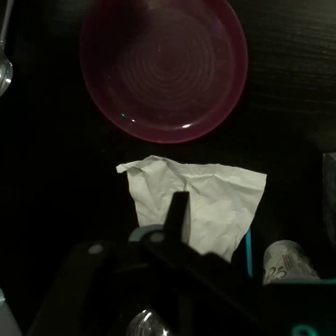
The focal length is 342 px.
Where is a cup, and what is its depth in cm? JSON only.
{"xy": [285, 261], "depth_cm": 42.3}
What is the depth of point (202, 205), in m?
0.454
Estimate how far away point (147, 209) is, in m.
0.465
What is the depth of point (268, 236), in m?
0.475
